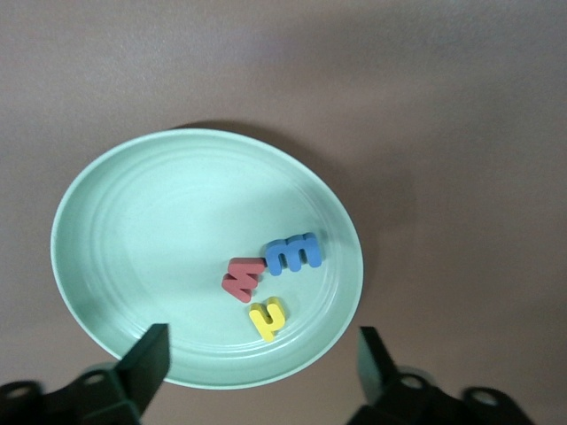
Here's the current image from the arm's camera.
Ranking the pale green plate near (159, 230) and the point at (380, 16) by depth, the farther comes out as the pale green plate near (159, 230).
The distance from the camera to the point at (452, 227) is 23.8 cm.
With the point at (153, 85) set to zero depth, the point at (539, 204) sits at 3.3 cm.
